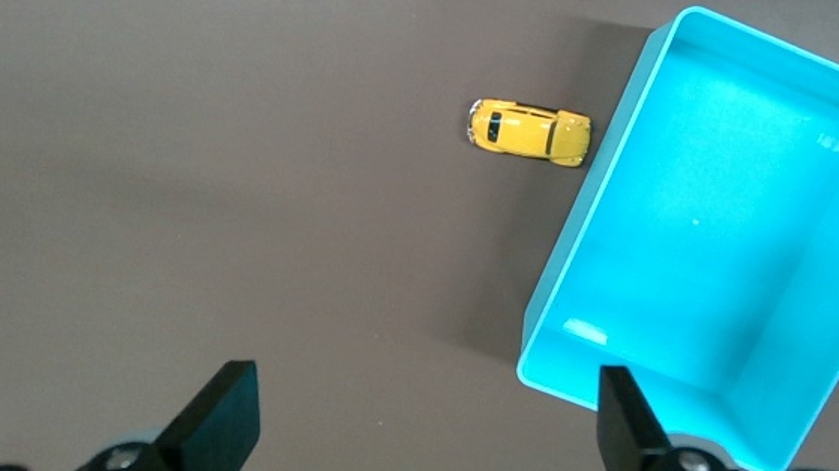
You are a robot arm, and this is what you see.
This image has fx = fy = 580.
tool tip to the car seen at (530,131) along axis - 34.9 cm
gripper aim correction toward the car seen at (530,131) - Right: 6.5 cm; up: 5.1 cm
